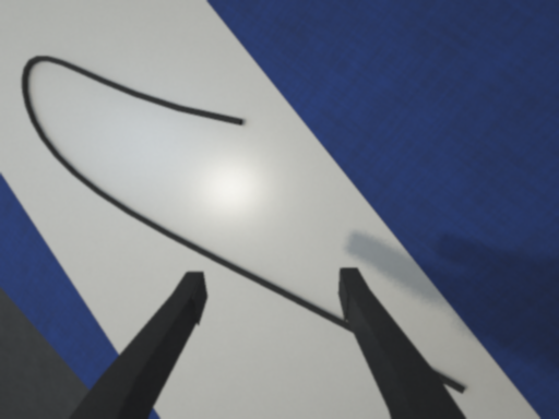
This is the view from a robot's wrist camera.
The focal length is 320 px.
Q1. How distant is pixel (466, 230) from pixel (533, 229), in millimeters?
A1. 38

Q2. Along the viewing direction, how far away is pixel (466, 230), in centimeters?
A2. 21.5

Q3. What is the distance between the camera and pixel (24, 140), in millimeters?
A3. 334

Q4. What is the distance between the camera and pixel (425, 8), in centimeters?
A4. 20.9

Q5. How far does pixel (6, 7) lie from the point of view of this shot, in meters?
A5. 0.322

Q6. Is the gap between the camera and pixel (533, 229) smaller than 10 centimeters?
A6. No.

